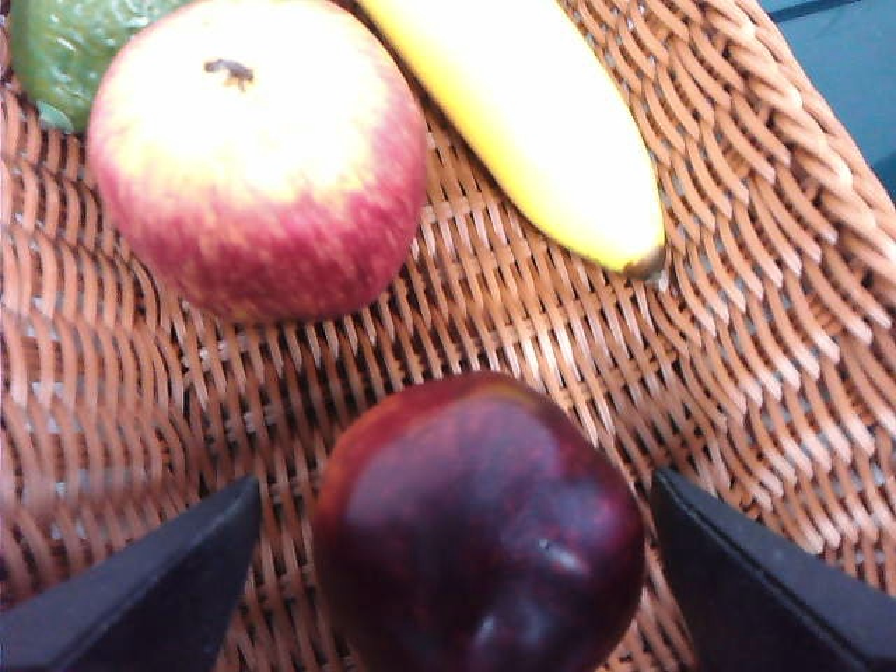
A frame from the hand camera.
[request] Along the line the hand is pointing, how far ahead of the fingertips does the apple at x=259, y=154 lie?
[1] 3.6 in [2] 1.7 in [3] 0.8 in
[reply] 3
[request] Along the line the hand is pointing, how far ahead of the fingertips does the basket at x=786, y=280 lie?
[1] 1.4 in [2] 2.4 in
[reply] 1
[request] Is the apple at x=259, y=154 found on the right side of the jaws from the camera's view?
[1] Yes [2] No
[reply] 2
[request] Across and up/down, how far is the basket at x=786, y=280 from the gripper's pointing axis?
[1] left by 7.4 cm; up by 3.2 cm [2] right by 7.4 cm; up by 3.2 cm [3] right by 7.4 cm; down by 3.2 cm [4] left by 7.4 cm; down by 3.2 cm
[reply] 2
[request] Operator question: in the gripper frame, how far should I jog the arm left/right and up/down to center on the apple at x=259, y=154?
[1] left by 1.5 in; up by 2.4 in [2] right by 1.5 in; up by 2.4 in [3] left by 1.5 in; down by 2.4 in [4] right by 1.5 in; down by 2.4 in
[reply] 1
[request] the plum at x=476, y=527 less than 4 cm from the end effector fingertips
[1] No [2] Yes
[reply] 2
